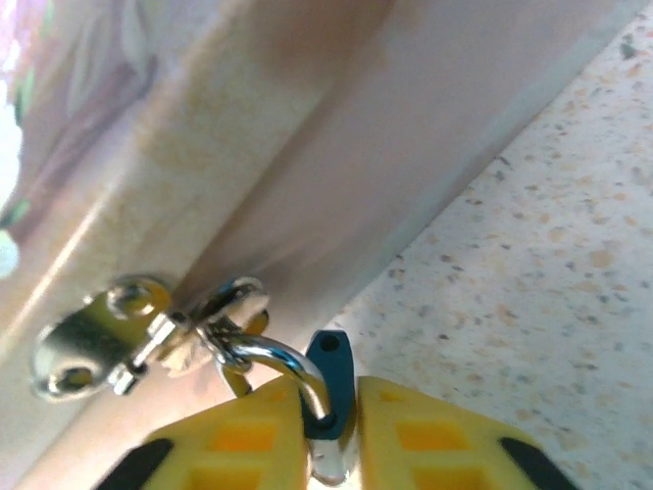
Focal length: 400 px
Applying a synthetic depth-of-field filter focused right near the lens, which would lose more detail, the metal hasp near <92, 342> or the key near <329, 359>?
the key

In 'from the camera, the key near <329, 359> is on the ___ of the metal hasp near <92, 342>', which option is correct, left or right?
right

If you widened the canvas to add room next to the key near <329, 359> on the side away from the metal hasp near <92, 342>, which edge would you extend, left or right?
right

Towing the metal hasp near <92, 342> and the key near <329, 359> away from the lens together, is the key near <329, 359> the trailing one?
no

